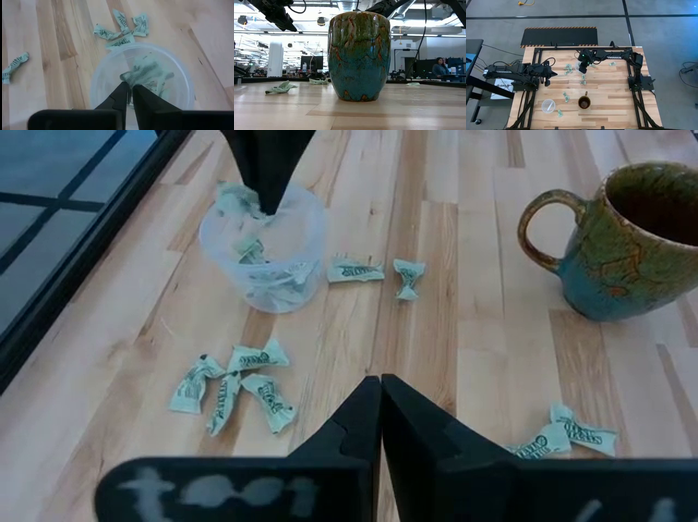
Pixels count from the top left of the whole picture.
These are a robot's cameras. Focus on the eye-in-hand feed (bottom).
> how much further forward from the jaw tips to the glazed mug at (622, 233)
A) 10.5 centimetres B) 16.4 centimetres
B)
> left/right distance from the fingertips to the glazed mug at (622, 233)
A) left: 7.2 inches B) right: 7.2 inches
B)
